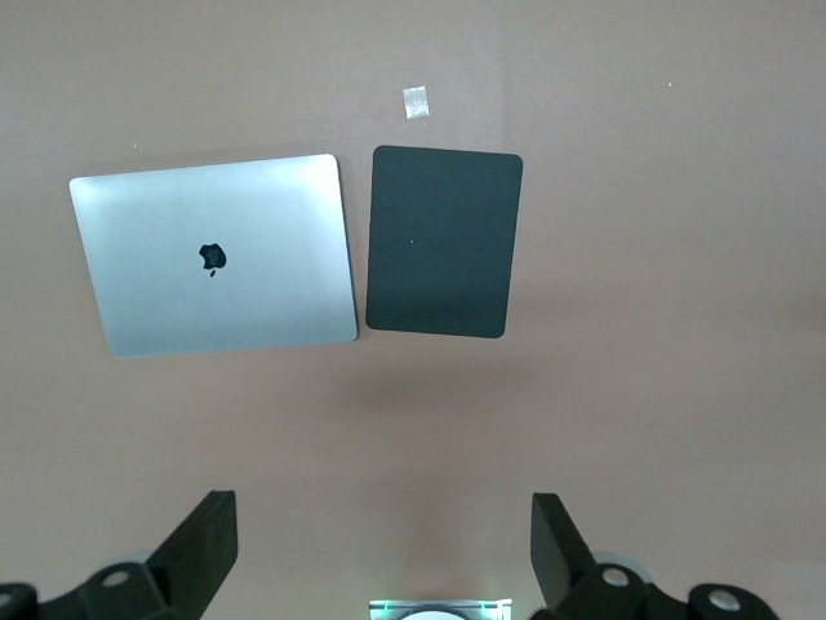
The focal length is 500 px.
object length the silver laptop:
30cm
the silver laptop_width:
21cm
